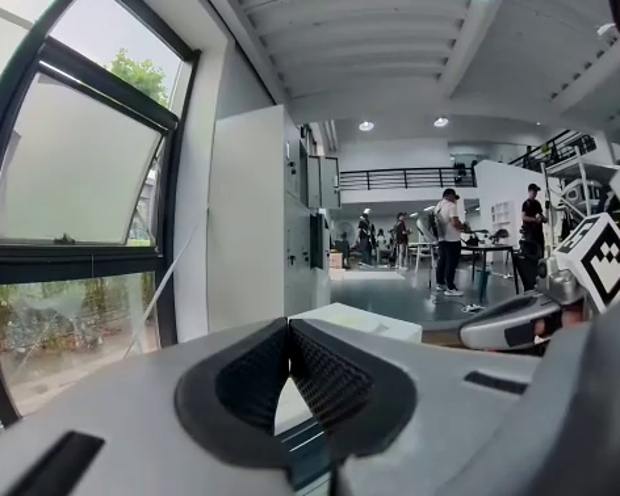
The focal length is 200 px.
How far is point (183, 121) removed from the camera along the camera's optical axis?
90.8 cm

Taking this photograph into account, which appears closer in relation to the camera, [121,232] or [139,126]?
[139,126]

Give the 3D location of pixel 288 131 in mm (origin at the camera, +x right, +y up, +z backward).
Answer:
(-100, 589, -894)

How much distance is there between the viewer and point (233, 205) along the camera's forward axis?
34.48 inches

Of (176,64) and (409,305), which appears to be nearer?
(176,64)

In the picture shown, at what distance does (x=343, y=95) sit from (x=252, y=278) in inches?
87.75

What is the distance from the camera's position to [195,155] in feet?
2.99

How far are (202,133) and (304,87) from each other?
1.58m

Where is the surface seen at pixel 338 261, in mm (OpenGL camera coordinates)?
(775, -382, -5473)

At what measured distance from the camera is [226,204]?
884 millimetres

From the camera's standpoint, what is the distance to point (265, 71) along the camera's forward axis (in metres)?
1.34

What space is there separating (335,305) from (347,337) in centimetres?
51.0

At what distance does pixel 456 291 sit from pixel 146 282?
3.62 meters

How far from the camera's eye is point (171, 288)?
96.2 cm

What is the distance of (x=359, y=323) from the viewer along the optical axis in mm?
408

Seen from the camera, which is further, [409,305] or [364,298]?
[364,298]

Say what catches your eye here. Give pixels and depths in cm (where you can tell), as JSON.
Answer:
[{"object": "big window", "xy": [72, 192]}, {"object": "toaster oven", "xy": [355, 322], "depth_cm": 41.1}]

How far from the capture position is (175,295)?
0.97 metres
